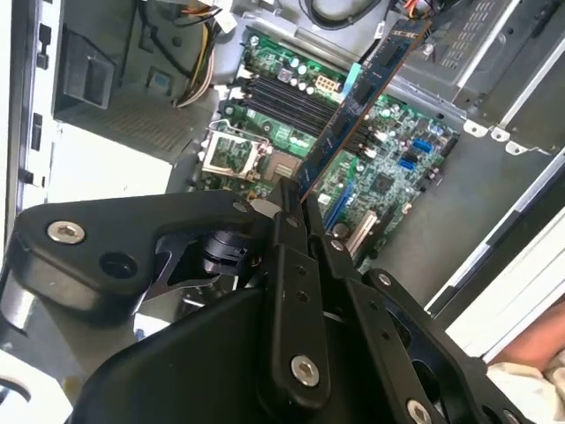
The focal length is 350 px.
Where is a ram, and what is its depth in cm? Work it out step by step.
Location: (361, 96)
Edges: (297, 181), (417, 19)
Size in pixels = sqrt((417 - 297)**2 + (181 - 19)**2) = 202 px
True size ~ 8.1 cm
Distance from the camera = focal length * true size / size in pixels = 350 * 8.1 / 202 = 14.0 cm
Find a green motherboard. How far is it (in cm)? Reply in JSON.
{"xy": [388, 168], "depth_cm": 39.3}
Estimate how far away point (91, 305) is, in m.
0.06
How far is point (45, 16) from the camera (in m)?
0.19
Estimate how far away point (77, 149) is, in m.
0.24
